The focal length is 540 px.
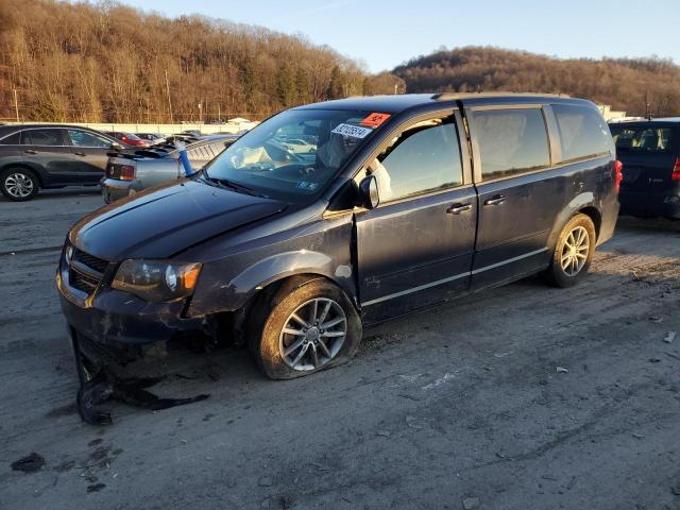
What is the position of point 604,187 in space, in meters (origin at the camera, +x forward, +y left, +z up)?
(5.40, -2.66, 0.68)

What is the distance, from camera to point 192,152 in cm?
922

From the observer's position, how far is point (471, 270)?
4.25m

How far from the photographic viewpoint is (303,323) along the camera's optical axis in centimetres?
344

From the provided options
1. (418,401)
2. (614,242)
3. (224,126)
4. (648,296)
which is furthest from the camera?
(224,126)

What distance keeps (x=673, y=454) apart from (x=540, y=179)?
8.31 feet

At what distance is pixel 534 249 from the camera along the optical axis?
15.7 ft

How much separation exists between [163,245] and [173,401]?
0.95 m

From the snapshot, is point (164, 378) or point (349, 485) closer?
point (349, 485)

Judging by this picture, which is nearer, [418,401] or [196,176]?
[418,401]

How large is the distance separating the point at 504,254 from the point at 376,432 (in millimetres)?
2158

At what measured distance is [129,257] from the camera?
3102mm

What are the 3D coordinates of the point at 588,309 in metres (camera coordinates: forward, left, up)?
(4.80, -2.22, -0.49)

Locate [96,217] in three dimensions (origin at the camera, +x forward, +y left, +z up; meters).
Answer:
(3.81, 1.73, 0.27)

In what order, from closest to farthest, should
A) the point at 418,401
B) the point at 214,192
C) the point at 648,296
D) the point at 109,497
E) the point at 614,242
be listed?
the point at 109,497, the point at 418,401, the point at 214,192, the point at 648,296, the point at 614,242

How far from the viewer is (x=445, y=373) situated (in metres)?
3.63

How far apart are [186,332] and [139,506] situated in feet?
3.29

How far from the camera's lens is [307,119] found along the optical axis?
438cm

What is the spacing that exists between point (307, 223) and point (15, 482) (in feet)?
6.65

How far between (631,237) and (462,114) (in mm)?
4753

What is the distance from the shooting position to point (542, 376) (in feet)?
11.8

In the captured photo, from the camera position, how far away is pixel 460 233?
4086mm

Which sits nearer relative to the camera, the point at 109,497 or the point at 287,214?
the point at 109,497
